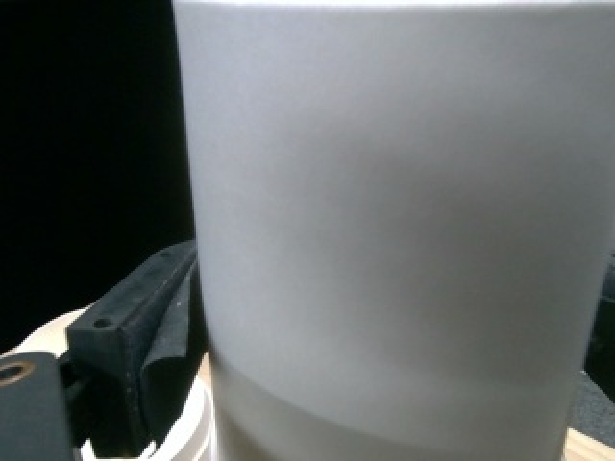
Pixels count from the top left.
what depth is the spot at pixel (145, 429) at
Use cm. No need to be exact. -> It's roughly 7 centimeters from the lens.
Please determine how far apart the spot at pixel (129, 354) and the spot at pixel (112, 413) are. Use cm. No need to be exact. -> They're about 1 centimeter apart.
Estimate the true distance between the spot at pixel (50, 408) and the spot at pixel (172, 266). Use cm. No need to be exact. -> Approximately 3 centimeters.
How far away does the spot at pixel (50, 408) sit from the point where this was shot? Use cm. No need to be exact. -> Estimated at 6 centimeters.
